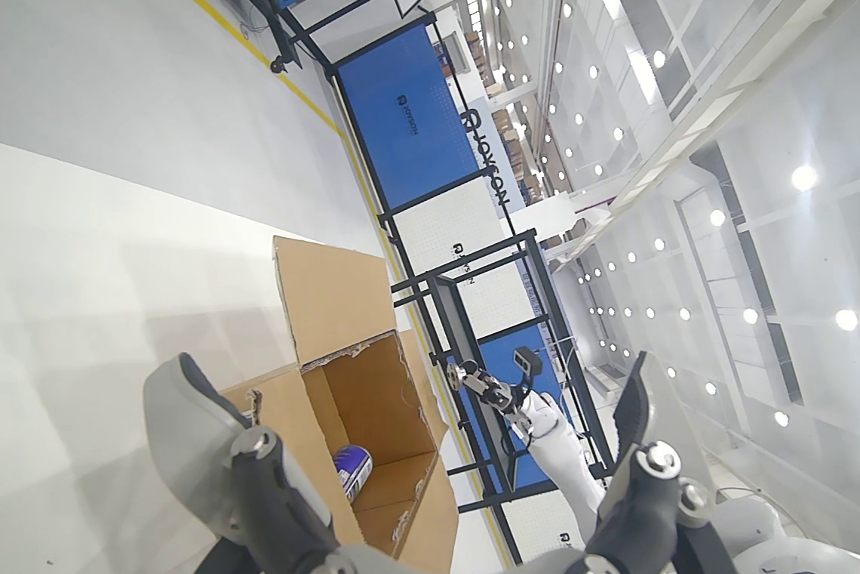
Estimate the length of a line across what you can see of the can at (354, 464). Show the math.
True span ≈ 6.8 cm
Edge pixels: (348, 445), (362, 487)
Span in the image = √((362 - 348)² + (487 - 445)²) = 44 px
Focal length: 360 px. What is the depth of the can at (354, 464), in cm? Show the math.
Depth = focal length × true span / span in the image = 360 × 6.8 / 44 = 55.6 cm
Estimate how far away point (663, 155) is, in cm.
434.7
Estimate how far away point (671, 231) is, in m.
5.23
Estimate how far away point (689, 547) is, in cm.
7.3
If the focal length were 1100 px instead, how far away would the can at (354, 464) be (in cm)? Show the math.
Depth = focal length × true span / span in the image = 1100 × 6.8 / 44 = 170.0 cm
